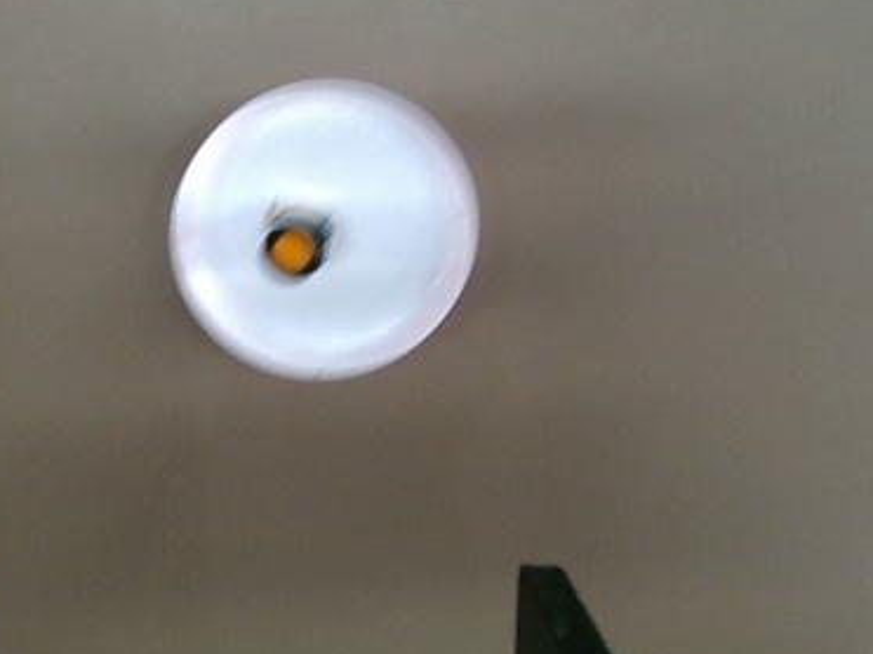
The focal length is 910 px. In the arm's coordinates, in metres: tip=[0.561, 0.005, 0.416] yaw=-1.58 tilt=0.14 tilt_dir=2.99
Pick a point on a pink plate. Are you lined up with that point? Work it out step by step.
Pink plate: pixel (389, 295)
Spot straight below the gripper: (308, 179)
Error right in the picture ≈ 0.051 m
Error up in the picture ≈ -0.077 m
Picture right, in the arm's axes = (cos(yaw), sin(yaw)) = (cos(-1.58), sin(-1.58)) = (-0.009, -1.000)
Picture up, in the arm's axes = (-sin(yaw), cos(yaw)) = (1.000, -0.009)
Move = error right * picture right + error up * picture up = 0.051 * (-0.009, -1.000) + (-0.077) * (1.000, -0.009) = (-0.077, -0.050) m
New position = tip + move = (0.561, 0.005) + (-0.077, -0.050) = (0.484, -0.045) m
Length of the move = sqrt((-0.077)^2 + (-0.050)^2) = 0.092 m
Lined up (within 0.02 m)? 0.092 >= 0.02, so no
